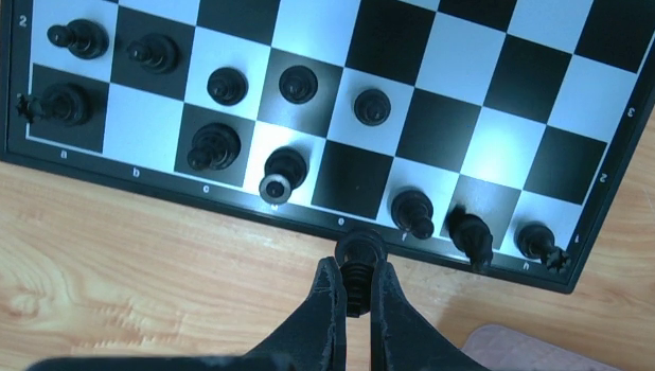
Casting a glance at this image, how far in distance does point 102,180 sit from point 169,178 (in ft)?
0.098

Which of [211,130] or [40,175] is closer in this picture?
[211,130]

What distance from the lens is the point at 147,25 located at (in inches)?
7.81

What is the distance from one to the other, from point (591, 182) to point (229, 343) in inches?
8.09

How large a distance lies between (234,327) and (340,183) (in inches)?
4.10

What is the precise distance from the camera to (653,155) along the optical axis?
0.722 feet

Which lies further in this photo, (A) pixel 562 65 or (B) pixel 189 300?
(B) pixel 189 300

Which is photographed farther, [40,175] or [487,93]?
[40,175]

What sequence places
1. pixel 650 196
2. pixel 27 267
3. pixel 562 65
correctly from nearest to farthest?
pixel 562 65, pixel 650 196, pixel 27 267

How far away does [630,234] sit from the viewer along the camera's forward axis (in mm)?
230

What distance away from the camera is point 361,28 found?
195mm

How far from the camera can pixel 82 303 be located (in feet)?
0.819

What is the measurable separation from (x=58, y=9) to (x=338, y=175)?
0.132 metres

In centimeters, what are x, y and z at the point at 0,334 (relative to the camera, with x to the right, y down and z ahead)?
(-17.6, 8.1, 25.6)

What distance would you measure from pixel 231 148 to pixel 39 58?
0.284 feet

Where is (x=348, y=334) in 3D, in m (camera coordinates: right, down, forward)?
(0.004, 0.029, 0.086)

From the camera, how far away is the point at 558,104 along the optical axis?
0.655 ft

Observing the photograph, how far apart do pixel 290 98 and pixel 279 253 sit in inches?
3.34

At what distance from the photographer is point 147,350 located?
0.838 feet

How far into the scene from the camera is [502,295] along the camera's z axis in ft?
0.791

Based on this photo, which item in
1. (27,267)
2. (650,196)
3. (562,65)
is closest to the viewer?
(562,65)

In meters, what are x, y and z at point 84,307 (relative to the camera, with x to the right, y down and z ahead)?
(-0.129, 0.066, 0.250)

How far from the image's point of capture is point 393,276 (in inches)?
5.06
